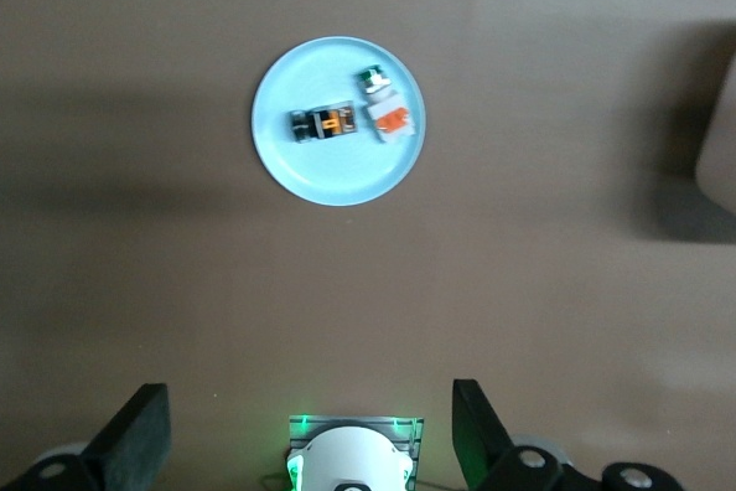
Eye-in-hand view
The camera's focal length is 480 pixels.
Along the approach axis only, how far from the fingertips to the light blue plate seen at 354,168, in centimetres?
Estimated 39.4 centimetres.
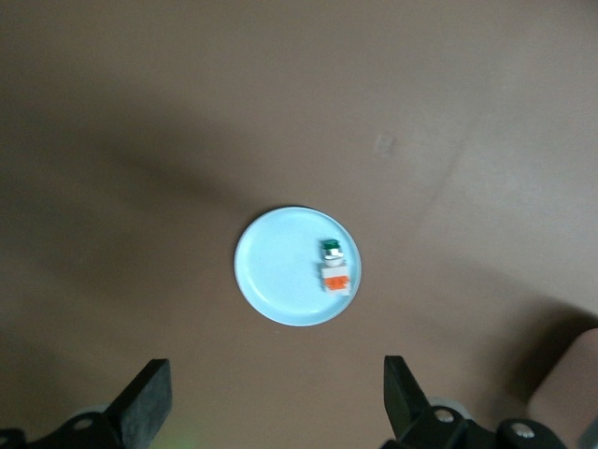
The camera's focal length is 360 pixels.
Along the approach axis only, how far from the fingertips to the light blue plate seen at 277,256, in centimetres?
Estimated 38.2 centimetres.
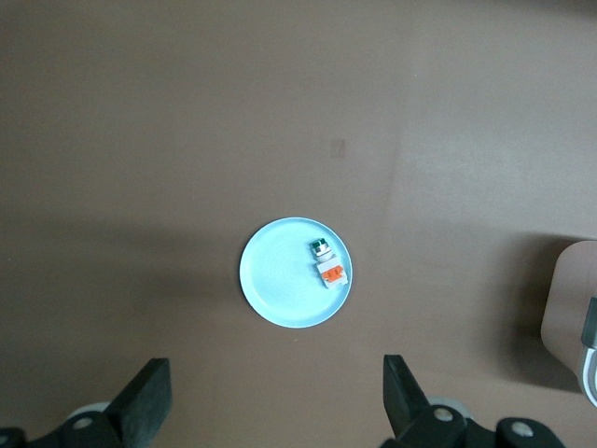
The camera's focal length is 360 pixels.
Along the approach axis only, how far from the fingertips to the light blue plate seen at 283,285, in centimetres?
Estimated 43.9 centimetres.
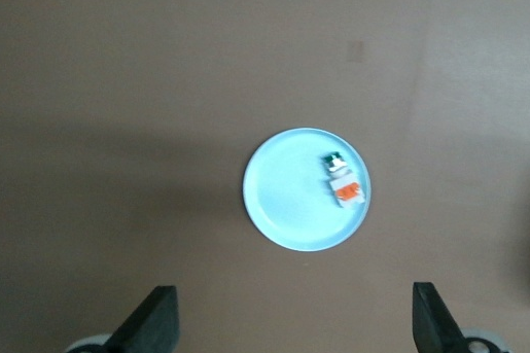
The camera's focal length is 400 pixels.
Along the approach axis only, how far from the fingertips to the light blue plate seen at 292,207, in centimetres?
Estimated 43.1 centimetres.
